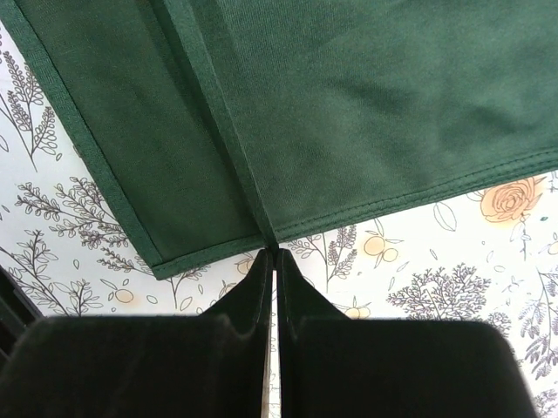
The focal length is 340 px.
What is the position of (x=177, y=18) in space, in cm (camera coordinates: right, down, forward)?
(-3.5, -6.6, 11.5)

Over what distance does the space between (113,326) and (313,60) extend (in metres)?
0.118

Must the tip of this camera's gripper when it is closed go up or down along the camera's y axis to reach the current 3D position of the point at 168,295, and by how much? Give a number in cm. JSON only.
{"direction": "down", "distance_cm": 2.4}

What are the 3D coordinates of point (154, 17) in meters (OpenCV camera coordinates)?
(-0.042, -0.066, 0.115)

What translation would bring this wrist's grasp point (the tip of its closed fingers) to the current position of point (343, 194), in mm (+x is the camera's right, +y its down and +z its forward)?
(30, -27, 4)

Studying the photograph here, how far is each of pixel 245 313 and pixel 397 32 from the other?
11.0 centimetres

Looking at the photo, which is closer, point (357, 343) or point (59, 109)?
point (357, 343)

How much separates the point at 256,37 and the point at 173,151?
0.178 ft

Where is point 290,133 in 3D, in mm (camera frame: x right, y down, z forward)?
(5, -32, 139)

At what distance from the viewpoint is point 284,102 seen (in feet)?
0.435

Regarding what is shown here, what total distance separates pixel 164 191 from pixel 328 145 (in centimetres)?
7.2

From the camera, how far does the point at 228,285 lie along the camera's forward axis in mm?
176

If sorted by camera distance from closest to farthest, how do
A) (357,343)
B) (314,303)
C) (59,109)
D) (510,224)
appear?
(357,343)
(314,303)
(59,109)
(510,224)

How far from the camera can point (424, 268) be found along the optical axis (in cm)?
18.1

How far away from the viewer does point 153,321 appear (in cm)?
3.4

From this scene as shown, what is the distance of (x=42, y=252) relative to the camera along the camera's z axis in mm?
158

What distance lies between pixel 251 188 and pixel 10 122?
9.5 centimetres

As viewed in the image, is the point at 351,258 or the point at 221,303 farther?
the point at 351,258

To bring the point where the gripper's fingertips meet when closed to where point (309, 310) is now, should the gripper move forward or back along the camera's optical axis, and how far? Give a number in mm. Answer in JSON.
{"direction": "back", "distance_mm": 66}

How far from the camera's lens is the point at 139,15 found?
0.373 feet

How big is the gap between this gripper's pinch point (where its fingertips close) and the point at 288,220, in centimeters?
1.8

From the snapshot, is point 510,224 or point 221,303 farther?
point 510,224

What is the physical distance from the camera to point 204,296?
0.179m

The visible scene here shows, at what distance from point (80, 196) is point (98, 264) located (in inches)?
1.45

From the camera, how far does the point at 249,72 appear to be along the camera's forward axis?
126 mm

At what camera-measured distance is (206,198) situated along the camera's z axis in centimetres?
14.9

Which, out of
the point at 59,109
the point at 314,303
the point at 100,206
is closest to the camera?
the point at 314,303
